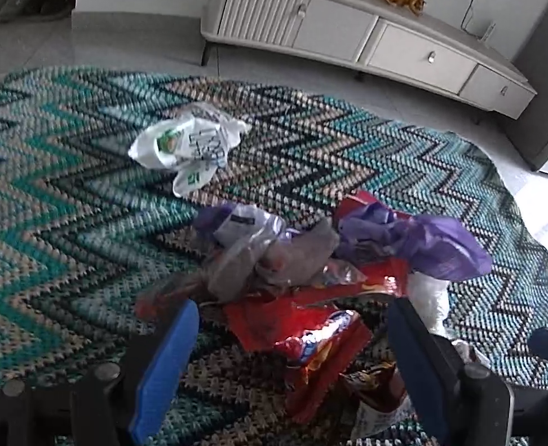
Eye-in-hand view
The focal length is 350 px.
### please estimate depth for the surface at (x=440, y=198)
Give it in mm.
It's roughly 309 millimeters from the lens.

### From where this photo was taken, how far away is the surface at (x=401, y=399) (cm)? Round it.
13 centimeters from the camera.

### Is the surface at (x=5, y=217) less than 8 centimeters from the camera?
nope

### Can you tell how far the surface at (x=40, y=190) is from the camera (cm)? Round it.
It's roughly 20 centimeters from the lens.

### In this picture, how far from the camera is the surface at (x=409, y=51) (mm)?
Depth: 1274 millimeters.

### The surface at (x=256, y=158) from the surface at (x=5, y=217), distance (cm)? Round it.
19 centimeters or so.

